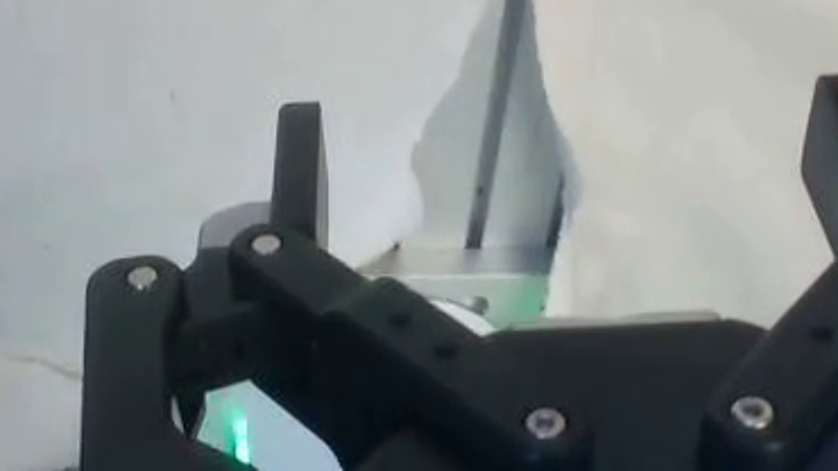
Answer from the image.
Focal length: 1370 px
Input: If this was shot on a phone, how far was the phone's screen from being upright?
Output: approx. 50 degrees
